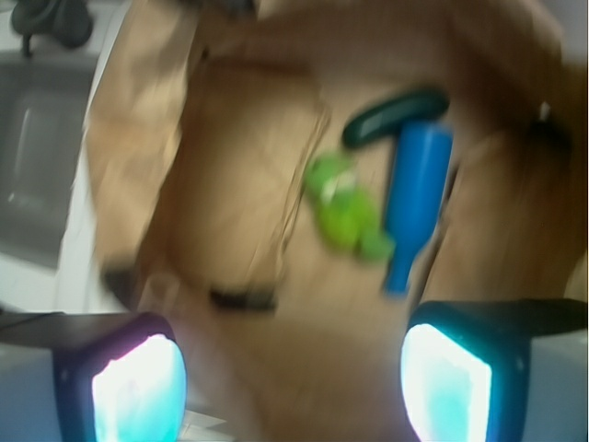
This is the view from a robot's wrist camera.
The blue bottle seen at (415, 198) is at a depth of 18 cm.
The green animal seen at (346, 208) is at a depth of 18 cm.
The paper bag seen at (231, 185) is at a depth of 22 cm.
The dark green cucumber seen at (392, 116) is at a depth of 19 cm.
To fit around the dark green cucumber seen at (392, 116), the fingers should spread 2 cm.
